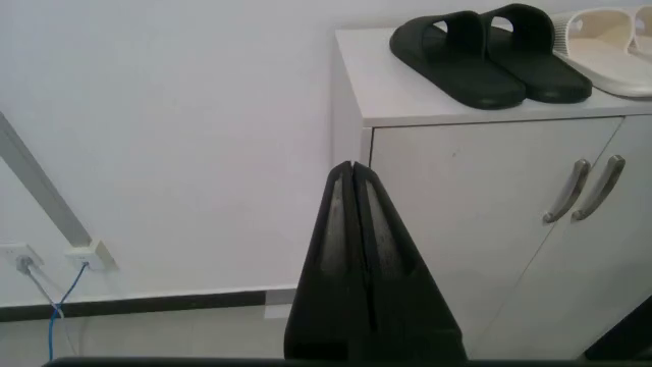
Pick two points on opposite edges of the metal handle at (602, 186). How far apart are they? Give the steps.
Actual size ≈ 8.2 cm
Opposite edges: (580, 219), (622, 157)
Size in the image = sqrt((622 - 580)^2 + (219 - 157)^2) = 75 px
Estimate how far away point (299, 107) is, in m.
0.544
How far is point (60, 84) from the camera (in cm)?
49.1
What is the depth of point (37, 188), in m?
0.589
